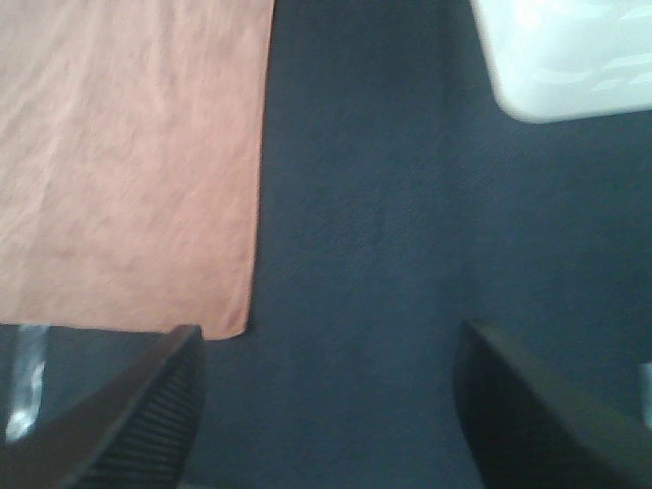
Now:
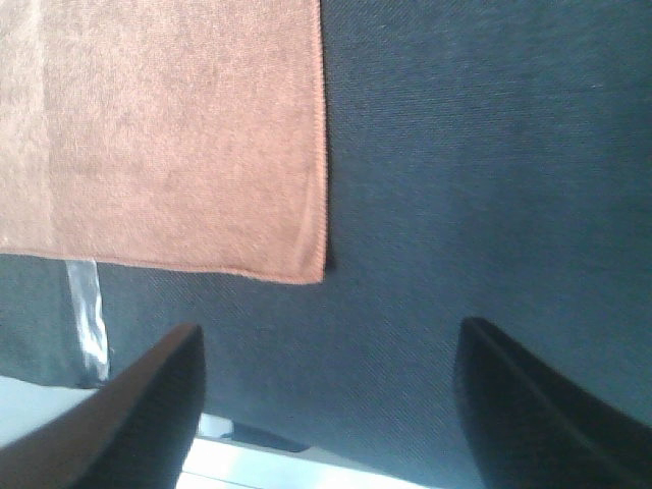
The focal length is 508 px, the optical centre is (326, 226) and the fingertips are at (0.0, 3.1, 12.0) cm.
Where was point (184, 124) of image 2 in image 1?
[151, 227]
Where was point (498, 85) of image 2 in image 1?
[364, 215]
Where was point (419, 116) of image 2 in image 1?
[316, 229]
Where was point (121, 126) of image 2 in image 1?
[100, 226]
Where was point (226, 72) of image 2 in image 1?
[190, 196]
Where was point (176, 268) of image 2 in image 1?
[123, 329]
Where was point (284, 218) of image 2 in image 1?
[217, 294]
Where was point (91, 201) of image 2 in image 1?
[59, 278]
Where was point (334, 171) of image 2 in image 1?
[259, 261]
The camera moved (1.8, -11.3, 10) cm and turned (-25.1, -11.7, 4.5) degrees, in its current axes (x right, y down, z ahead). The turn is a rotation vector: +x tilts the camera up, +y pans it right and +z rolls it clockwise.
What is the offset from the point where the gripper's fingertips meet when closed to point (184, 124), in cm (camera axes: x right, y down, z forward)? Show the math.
Match in image 1: (151, 227)
Lens distortion: small
Without the rotation = (151, 227) rotated by (25.1, 11.7, -4.5) degrees = (243, 6)
Disparity in y = 6 - 124 = -118 px
Pixels from centre = 6 - 226 = -220 px
Depth = (focal length * move down - pixels from centre * move ahead) / disparity = (508 * (-11.3) - (-220) * 10) / (-118) = (-5740.4 - (-2200)) / (-118) = -3540.4 / (-118) = 30.0 cm
Right of the camera = (x - centre x) * depth / focal length = (184 - 326) * 30.0 / 508 = -8.4 cm
Down from the camera = (y - centre y) * depth / focal length = (124 - 226) * 30.0 / 508 = -6.0 cm
Offset = (right, down, depth) - fingertips = (-8.4, -6.0, 30.0) - (0.0, 3.1, 12.0) = (-8.4, -9.1, 18.0) cm
Would closing now pinch that exact spot? no
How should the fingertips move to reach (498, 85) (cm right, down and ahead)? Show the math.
Match in image 1: (364, 215)
Lens distortion: small
Without the rotation = (364, 215) rotated by (25.1, 11.7, -4.5) degrees = (473, -40)
Disparity in y = -40 - 85 = -125 px
Pixels from centre = -40 - 226 = -266 px
Depth = (focal length * move down - pixels from centre * move ahead) / disparity = (508 * (-11.3) - (-266) * 10) / (-125) = (-5740.4 - (-2660)) / (-125) = -3080.4 / (-125) = 24.6 cm
Right of the camera = (x - centre x) * depth / focal length = (498 - 326) * 24.6 / 508 = 8.3 cm
Down from the camera = (y - centre y) * depth / focal length = (85 - 226) * 24.6 / 508 = -6.8 cm
Offset = (right, down, depth) - fingertips = (8.3, -6.8, 24.6) - (0.0, 3.1, 12.0) = (8.3, -9.9, 12.6) cm
Would closing now pinch that exact spot? no
